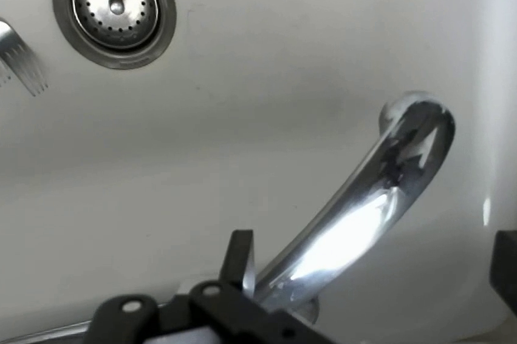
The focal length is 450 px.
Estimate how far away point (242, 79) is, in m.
0.482
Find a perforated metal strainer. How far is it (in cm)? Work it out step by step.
Pixel: (115, 4)
Edge pixels: (73, 11), (158, 11)
Apparent span = 158 - 73 = 85 px
Real span ≈ 8.0 cm
Distance from the camera = focal length · real span / apparent span = 450 · 8.0 / 85 = 42.4 cm
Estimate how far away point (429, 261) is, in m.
0.388
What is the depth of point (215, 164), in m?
0.498
